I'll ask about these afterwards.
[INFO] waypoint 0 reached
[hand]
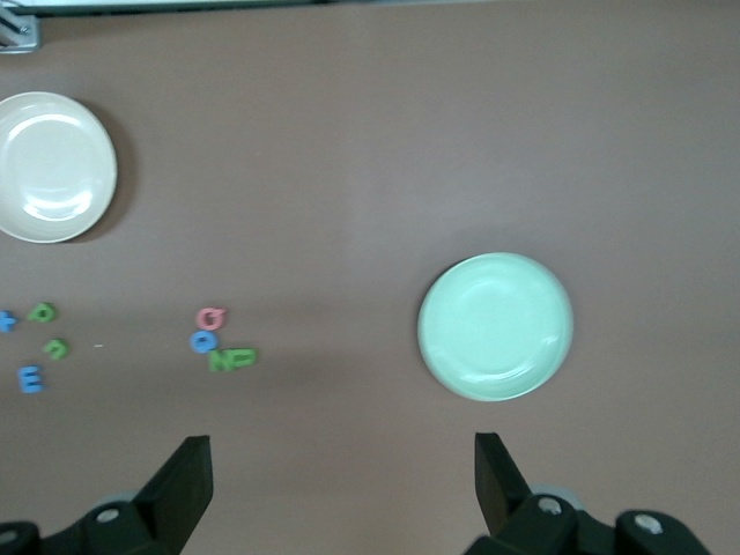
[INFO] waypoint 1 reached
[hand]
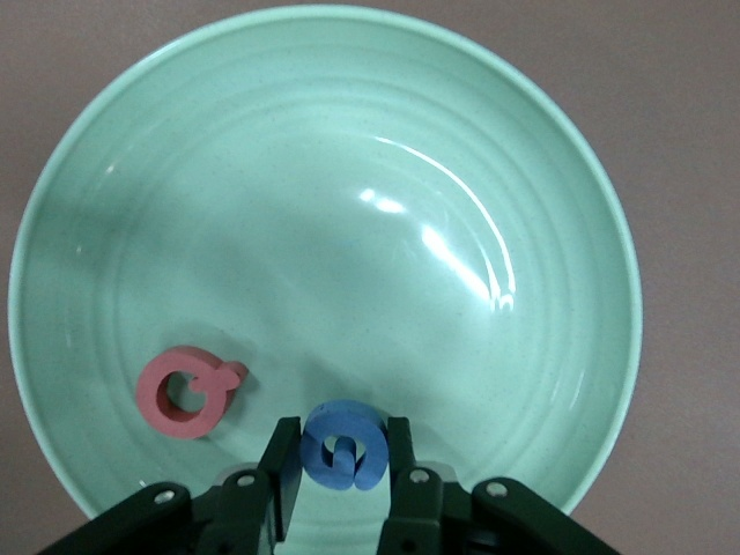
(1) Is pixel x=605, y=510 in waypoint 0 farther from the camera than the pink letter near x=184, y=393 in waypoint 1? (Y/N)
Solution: Y
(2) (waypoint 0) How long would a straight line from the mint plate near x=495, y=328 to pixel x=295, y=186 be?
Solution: roughly 0.336 meters
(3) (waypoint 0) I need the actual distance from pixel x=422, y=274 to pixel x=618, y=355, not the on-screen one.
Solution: roughly 0.294 meters
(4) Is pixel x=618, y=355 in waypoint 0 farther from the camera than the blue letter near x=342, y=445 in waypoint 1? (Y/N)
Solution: Y
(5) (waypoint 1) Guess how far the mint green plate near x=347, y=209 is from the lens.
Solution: roughly 0.155 meters
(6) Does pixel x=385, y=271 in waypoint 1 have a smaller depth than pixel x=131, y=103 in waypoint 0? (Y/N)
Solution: Y
